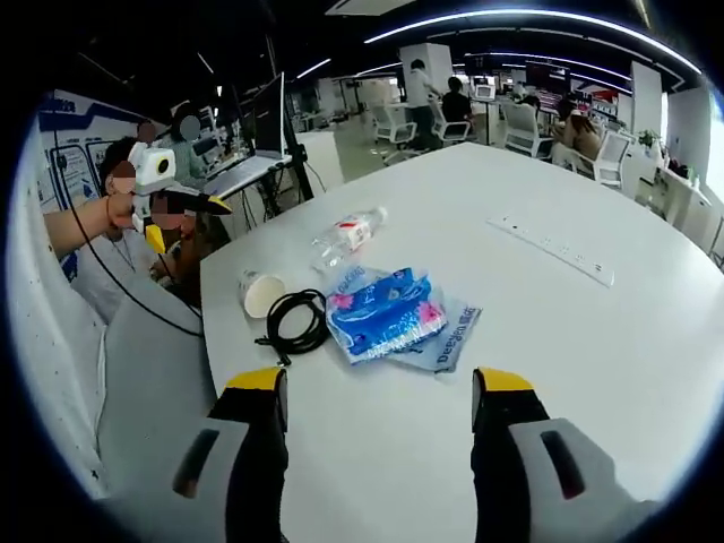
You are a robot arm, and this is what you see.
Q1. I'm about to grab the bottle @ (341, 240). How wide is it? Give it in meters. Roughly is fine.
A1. 0.06 meters

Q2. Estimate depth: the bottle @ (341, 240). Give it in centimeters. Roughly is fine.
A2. 40 centimeters

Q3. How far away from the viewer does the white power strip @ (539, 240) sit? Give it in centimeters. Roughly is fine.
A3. 38 centimeters

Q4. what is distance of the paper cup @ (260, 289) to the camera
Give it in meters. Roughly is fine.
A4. 0.33 meters

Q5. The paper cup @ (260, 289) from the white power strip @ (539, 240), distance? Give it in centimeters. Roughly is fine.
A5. 50 centimeters

